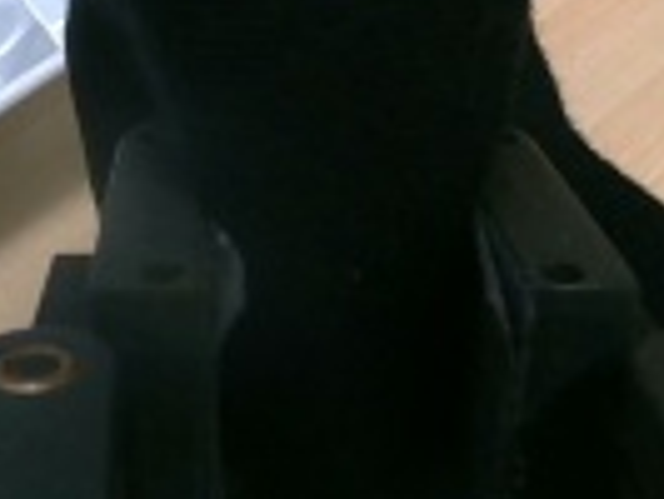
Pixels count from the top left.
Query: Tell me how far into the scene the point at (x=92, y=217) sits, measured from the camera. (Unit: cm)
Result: 23.2 cm
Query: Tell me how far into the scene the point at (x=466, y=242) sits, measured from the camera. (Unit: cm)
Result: 9.1 cm
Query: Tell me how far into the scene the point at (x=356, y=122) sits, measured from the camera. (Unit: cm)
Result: 8.1 cm
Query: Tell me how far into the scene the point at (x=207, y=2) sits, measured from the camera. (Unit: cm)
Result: 7.4 cm
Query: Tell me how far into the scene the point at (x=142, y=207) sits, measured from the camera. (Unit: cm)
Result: 8.7 cm
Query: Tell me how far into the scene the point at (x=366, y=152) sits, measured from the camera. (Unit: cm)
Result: 8.3 cm
